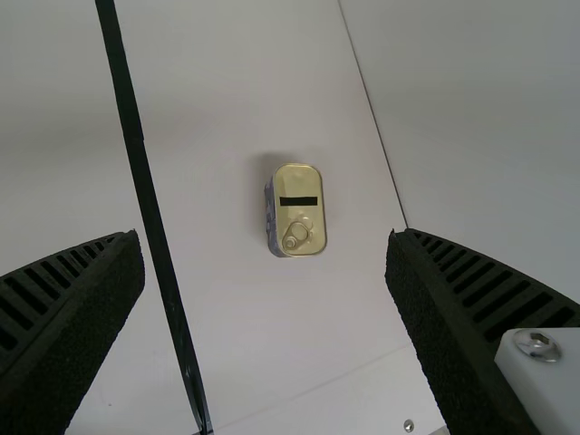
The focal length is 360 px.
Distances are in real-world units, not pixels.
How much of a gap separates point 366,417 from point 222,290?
8.84 inches

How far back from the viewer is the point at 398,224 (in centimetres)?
47.4

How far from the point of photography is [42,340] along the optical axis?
0.068 m

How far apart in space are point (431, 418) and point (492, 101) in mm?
376

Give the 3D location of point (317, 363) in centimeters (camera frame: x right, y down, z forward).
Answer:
(3.1, 16.6, 40.2)

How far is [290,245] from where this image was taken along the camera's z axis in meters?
0.369

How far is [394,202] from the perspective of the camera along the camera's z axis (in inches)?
18.83

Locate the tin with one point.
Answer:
(301, 213)

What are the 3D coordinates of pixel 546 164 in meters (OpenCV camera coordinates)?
(0.230, -0.047, 0.316)

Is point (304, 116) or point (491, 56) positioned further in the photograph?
point (304, 116)

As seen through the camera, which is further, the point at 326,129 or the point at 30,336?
the point at 326,129

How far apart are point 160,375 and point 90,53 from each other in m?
0.346

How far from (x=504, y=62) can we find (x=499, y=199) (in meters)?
0.130

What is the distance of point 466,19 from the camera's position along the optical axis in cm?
34.4

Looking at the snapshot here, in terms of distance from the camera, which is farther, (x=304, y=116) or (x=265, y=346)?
(x=304, y=116)

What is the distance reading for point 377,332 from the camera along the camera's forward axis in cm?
43.4

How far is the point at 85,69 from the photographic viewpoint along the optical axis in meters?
0.377

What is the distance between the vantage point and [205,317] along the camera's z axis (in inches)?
14.59
